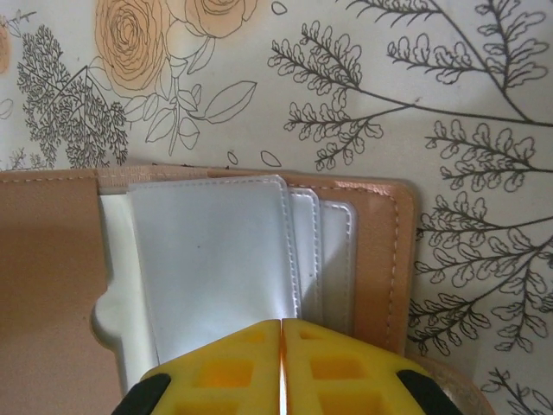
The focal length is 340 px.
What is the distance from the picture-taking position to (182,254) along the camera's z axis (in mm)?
103

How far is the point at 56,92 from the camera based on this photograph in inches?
5.66

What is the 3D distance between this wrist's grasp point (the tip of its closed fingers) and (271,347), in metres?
0.021

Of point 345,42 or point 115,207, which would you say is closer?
point 345,42

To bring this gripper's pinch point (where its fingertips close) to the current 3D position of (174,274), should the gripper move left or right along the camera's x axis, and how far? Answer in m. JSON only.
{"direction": "left", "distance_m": 0.034}

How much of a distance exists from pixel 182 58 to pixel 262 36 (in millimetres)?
30

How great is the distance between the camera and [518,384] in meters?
0.070

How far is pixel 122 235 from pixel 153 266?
0.051 feet

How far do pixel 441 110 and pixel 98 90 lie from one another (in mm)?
120

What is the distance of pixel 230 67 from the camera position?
93 mm

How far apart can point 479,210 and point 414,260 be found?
17 mm

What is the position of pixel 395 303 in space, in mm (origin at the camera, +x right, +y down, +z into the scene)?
(26, 22, 77)

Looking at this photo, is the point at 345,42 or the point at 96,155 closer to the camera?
the point at 345,42

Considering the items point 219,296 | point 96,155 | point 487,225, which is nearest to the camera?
point 487,225

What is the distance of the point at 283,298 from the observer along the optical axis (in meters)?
0.090

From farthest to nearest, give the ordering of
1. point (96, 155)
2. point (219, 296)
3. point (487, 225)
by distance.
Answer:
1. point (96, 155)
2. point (219, 296)
3. point (487, 225)

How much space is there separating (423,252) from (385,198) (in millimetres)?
15

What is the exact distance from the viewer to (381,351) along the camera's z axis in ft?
0.233

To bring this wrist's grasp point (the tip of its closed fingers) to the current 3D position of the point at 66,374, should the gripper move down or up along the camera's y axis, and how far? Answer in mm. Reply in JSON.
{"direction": "down", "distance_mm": 22}

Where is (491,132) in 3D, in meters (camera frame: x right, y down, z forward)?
(0.040, -0.014, 0.063)

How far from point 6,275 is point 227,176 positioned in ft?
0.245

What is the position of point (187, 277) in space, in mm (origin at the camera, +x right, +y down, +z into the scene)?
(-28, 21, 104)

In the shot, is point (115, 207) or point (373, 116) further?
point (115, 207)

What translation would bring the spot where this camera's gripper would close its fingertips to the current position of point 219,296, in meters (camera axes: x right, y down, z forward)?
(-0.019, -0.009, 0.006)

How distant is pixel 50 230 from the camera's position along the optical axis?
10.4 cm

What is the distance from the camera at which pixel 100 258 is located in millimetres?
111

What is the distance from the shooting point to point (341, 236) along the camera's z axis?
0.261ft
